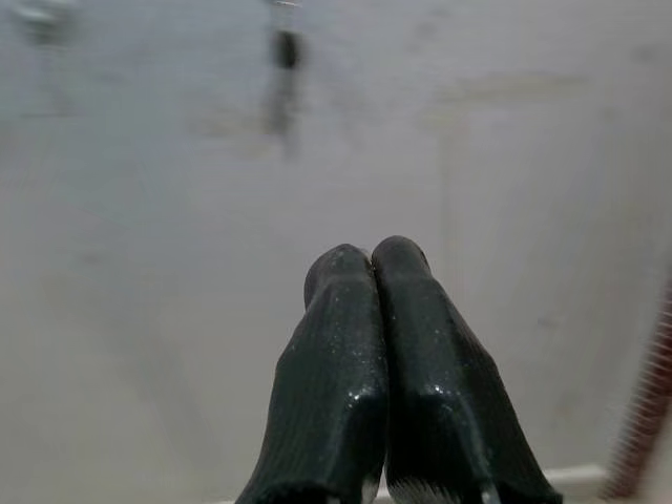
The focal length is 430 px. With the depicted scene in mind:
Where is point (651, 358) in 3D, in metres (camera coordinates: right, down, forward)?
(0.485, 0.165, 0.658)

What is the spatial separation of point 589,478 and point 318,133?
2.781ft

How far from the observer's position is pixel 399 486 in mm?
65

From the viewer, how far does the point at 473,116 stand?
1.585 feet

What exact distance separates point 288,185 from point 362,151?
0.099 meters

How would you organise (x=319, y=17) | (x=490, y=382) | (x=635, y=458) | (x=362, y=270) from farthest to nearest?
(x=635, y=458), (x=319, y=17), (x=362, y=270), (x=490, y=382)

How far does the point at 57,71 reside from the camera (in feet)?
1.522

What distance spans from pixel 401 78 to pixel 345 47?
68mm

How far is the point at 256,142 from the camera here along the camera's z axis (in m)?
0.494

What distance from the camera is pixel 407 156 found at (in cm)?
50.4

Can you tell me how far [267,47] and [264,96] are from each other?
0.049 m

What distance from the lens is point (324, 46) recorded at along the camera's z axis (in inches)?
17.51

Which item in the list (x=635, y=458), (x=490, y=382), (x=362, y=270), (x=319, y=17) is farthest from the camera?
(x=635, y=458)

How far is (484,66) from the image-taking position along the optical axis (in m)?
0.458

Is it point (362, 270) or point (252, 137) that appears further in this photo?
point (252, 137)

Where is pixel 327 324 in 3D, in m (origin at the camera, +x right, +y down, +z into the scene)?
(-0.002, 0.011, 0.064)

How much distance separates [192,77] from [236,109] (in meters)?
0.056

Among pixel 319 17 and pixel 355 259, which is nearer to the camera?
pixel 355 259

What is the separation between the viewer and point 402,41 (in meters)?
0.444

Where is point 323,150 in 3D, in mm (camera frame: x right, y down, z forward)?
(-16, -118, 499)

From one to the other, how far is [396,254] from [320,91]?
1.369 feet

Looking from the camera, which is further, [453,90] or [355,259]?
[453,90]

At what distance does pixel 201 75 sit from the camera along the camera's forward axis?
0.460 metres
